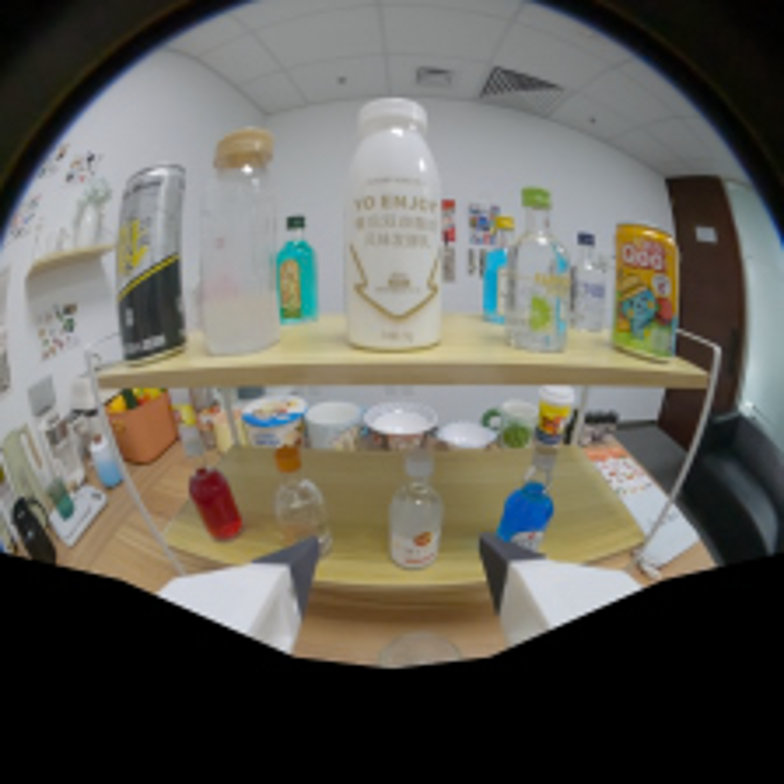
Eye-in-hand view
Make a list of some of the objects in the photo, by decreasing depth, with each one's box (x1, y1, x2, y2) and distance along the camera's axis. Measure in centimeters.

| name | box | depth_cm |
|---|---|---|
| white bowl | [438, 420, 497, 448] | 67.1 |
| white bowl | [364, 402, 438, 434] | 64.6 |
| white mug | [304, 402, 364, 452] | 58.3 |
| instant noodle cup | [242, 396, 308, 448] | 57.3 |
| orange basket | [108, 392, 178, 466] | 54.0 |
| clear glass bottle | [276, 217, 318, 326] | 23.6 |
| clear glass bottle | [483, 217, 514, 326] | 23.3 |
| clear glass bottle | [570, 231, 606, 332] | 22.2 |
| red liquid bottle | [189, 469, 242, 539] | 20.6 |
| clear glass bottle | [273, 448, 332, 556] | 19.7 |
| blue liquid bottle | [497, 466, 553, 553] | 19.3 |
| clear glass bottle | [388, 448, 444, 570] | 19.1 |
| clear glass bottle | [200, 130, 280, 354] | 14.7 |
| clear glass bottle | [504, 189, 570, 354] | 14.2 |
| white yogurt bottle | [343, 98, 441, 350] | 12.1 |

